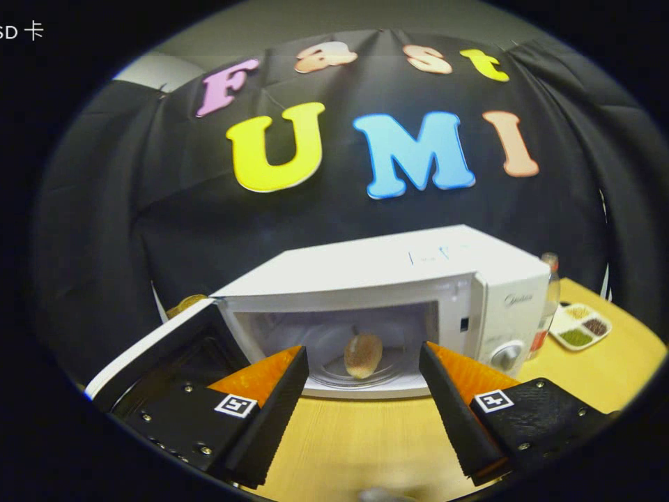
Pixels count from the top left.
1. Does point [477, 238] lie beyond 52 cm of the camera?
a) Yes b) No
b)
2. farther from camera: point [539, 286] or point [338, 260]?
a) point [338, 260] b) point [539, 286]
a)
3. depth of point [314, 265]
a) 33 cm b) 72 cm
a)
4. I need to know if point [214, 188] is closer than 40 cm to the camera.
a) No b) Yes
a)
5. Tell me which of point [204, 271] and point [288, 370] sits nearer to the lens.
a) point [288, 370] b) point [204, 271]
a)
